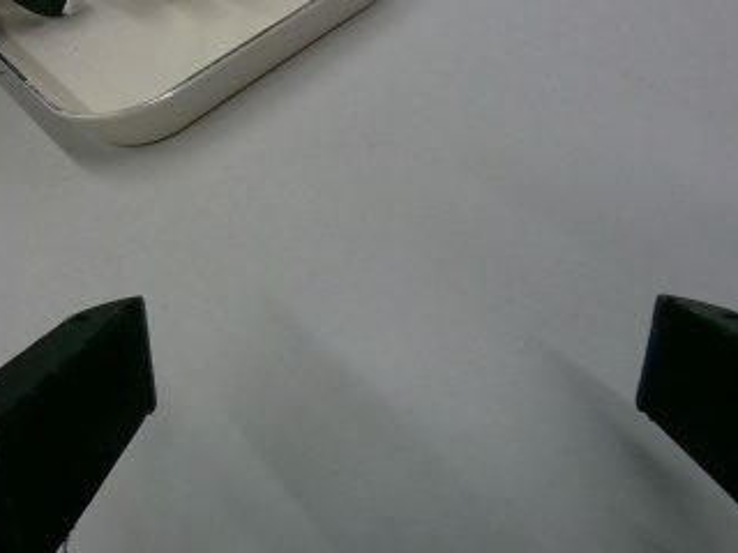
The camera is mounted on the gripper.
Question: How much is the distance from point (340,185) to point (107,289)? [centimetres] Roughly is fine. Just the number.
Answer: 7

Question: What distance is point (533,302) from the camera at? [centimetres] Roughly is fine. Just the number.
Answer: 12

Question: what is distance of point (44,134) to the camera
[centimetres] Roughly is fine. Just the number.
Answer: 17

Question: Does point (72,332) or point (340,185) sit farther from the camera?
Answer: point (340,185)

Question: For this image, determine the depth of point (706,291). [centimetres] Roughly is fine. Just the number.
Answer: 12

Question: For point (107,289) and point (547,79), which is farther from the camera?
Answer: point (547,79)

